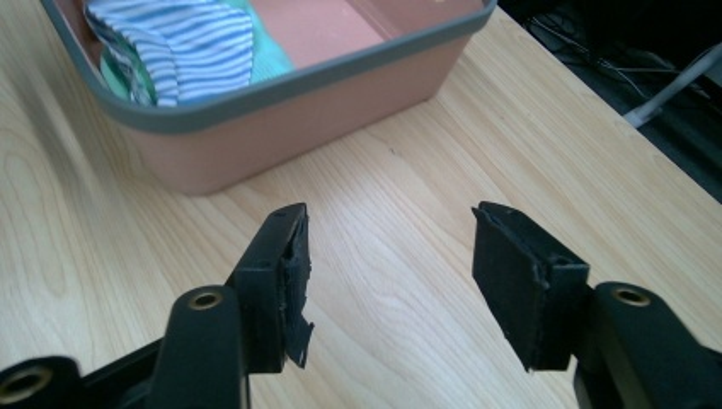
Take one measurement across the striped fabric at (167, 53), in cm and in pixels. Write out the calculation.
True span ~ 9.6 cm
Opposite edges: (109, 53), (252, 53)
Apparent span = 252 - 109 = 143 px
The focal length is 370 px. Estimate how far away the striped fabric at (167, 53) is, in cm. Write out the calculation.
Depth = focal length * true span / apparent span = 370 * 9.6 / 143 = 24.8 cm
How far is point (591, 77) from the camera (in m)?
1.535
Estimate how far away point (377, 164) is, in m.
0.285
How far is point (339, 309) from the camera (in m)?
0.226
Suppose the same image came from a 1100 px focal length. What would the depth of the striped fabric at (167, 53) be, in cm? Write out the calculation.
Depth = focal length * true span / apparent span = 1100 * 9.6 / 143 = 73.8 cm
